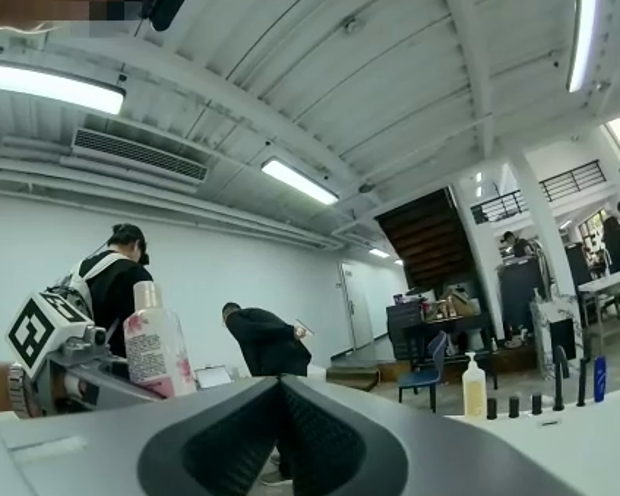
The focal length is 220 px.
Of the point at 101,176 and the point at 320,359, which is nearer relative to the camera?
the point at 101,176

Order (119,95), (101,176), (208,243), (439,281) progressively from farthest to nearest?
(439,281) → (208,243) → (101,176) → (119,95)

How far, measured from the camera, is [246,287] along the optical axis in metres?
2.97

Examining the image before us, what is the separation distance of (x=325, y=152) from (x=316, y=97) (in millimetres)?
637

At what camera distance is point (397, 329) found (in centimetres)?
318.3

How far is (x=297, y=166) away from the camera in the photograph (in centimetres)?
257.9

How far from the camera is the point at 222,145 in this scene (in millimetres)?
2024

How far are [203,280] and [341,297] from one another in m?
3.10

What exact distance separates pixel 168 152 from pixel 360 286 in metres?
4.93

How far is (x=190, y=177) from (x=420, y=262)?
177.13 inches

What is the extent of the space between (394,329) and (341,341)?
1414 millimetres

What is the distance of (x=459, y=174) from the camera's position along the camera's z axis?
283.9 centimetres

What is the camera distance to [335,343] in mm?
4124

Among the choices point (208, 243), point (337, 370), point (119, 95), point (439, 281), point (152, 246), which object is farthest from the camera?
point (439, 281)

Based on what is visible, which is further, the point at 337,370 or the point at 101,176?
the point at 337,370

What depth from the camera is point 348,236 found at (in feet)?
14.48

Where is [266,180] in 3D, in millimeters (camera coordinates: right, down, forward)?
(-532, -859, 2719)

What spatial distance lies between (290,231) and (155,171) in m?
2.12

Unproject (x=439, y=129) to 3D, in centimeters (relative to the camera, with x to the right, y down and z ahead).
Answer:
(152.8, -139.7, 231.8)

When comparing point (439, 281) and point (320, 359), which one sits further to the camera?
point (439, 281)

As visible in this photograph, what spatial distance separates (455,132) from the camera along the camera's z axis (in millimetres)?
2080

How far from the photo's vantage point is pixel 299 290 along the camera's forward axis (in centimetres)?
378.5

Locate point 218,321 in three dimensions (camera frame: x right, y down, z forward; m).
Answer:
(-1.125, 0.900, 2.473)
